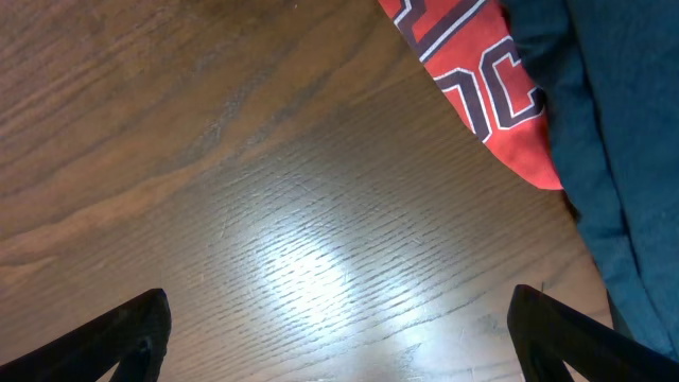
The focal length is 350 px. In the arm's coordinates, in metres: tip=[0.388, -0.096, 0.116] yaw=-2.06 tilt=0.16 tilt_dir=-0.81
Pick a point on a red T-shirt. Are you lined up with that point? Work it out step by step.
Red T-shirt: at (453, 30)
Where the gripper would land: (327, 189)
Offset right in the picture ≈ 0.066 m
Offset up in the picture ≈ 0.091 m
Picture right, in the arm's axes = (cos(yaw), sin(yaw)) = (cos(-2.06), sin(-2.06)) = (-0.470, -0.883)
Picture up, in the arm's axes = (-sin(yaw), cos(yaw)) = (0.883, -0.470)
Move = offset right * picture right + offset up * picture up = 0.066 * (-0.470, -0.883) + 0.091 * (0.883, -0.470) = (0.049, -0.101) m
Target = tip + move = (0.388, -0.096) + (0.049, -0.101) = (0.437, -0.197) m
Length of the move = sqrt(0.049^2 + (-0.101)^2) = 0.112 m
Lined up (within 0.02 m)? 0.112 >= 0.02, so no
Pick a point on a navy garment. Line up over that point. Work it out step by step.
Navy garment: at (597, 46)
Where the gripper would land: (327, 189)
Offset right in the picture ≈ 0.124 m
Offset up in the picture ≈ 0.081 m
Picture right, in the arm's axes = (cos(yaw), sin(yaw)) = (cos(-2.06), sin(-2.06)) = (-0.470, -0.883)
Picture up, in the arm's axes = (-sin(yaw), cos(yaw)) = (0.883, -0.470)
Move = offset right * picture right + offset up * picture up = 0.124 * (-0.470, -0.883) + 0.081 * (0.883, -0.470) = (0.013, -0.148) m
Target = tip + move = (0.388, -0.096) + (0.013, -0.148) = (0.401, -0.244) m
Length of the move = sqrt(0.013^2 + (-0.148)^2) = 0.149 m
Lined up already (within 0.02 m)? 0.149 >= 0.02, so no
